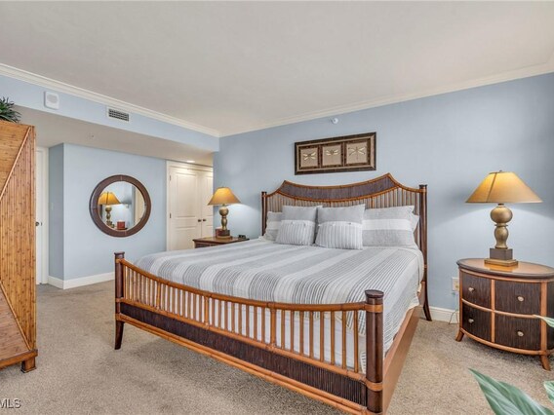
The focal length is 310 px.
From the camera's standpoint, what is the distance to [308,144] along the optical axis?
4148 mm

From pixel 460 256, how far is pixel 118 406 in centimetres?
320

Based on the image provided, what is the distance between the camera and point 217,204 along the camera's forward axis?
447 centimetres

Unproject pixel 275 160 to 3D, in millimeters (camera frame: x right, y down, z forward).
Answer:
(-26, -691, 4475)

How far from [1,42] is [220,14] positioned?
1.75 metres

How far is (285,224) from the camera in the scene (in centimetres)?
344

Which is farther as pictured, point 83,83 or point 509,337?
point 83,83

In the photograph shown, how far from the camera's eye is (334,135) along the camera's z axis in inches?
157

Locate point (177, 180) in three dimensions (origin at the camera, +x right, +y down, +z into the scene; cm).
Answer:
(-197, -53, 596)

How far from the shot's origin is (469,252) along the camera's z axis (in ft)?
10.3

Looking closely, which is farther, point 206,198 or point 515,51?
point 206,198

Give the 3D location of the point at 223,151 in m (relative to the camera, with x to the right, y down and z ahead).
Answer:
(-0.88, -0.93, 5.04)

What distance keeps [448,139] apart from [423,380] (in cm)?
234

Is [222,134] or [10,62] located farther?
[222,134]

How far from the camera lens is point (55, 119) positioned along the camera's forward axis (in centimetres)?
315

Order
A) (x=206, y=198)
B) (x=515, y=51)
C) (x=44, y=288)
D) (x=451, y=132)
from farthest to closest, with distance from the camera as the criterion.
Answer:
(x=206, y=198), (x=44, y=288), (x=451, y=132), (x=515, y=51)

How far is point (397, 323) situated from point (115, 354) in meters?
2.12

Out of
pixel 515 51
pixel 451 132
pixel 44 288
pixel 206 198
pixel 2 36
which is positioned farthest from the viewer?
pixel 206 198

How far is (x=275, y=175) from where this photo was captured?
4471 mm

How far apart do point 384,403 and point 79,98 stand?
12.3 feet

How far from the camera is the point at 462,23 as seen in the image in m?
2.19

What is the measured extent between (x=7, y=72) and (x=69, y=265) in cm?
273

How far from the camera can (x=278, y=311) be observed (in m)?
1.73
